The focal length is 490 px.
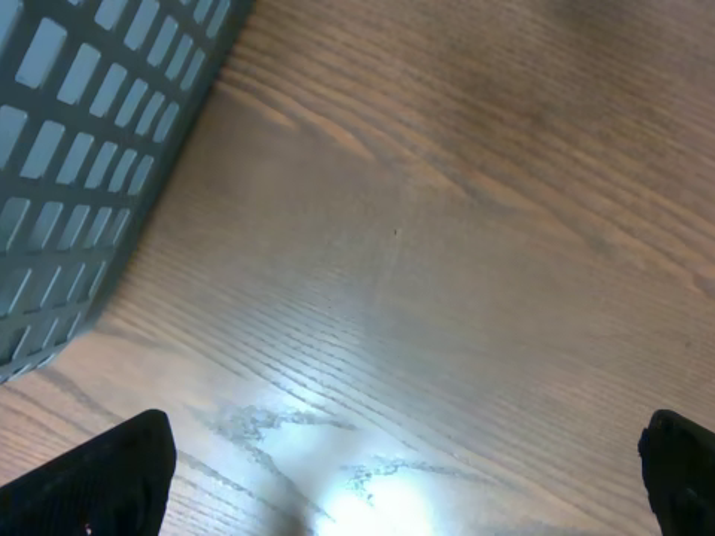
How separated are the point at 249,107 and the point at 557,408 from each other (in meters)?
0.312

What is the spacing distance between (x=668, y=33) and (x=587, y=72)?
0.207 ft

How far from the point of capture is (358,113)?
35.0 cm

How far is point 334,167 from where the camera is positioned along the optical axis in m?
0.352

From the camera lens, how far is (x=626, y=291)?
328mm

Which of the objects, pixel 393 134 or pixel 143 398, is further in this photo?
pixel 143 398

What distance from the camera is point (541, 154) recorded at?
1.096 ft

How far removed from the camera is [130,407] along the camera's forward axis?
1.228 ft

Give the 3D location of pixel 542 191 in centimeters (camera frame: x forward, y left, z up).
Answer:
(33.4, -13.3, 5.5)

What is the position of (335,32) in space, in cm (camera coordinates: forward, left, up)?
(35.1, 1.5, 17.0)

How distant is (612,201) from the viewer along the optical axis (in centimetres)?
32.8

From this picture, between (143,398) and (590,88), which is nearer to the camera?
(590,88)

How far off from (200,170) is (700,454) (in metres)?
0.353

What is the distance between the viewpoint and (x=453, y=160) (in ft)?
1.121

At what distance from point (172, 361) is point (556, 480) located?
294mm

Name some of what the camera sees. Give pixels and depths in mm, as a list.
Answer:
- basket (42, 149): 220 mm
- table (520, 224): 337 mm

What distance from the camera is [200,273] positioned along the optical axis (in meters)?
0.366

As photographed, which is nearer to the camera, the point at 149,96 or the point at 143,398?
the point at 149,96
